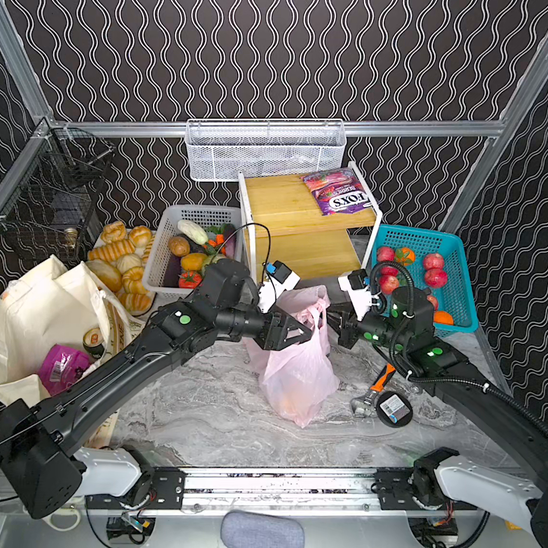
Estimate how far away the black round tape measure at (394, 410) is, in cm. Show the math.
Real size ≈ 8.0 cm
Edges: (394, 392), (394, 428)
Apparent size = 428 - 392 = 36 px
Focal length ≈ 360 px
Depth = focal length · real size / apparent size = 360 · 8.0 / 36 = 80.0 cm
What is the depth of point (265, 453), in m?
0.81
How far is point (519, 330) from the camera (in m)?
0.90
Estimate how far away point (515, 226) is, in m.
0.92
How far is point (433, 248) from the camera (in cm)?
112.5
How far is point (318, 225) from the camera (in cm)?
79.3
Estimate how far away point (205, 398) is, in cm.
89.0
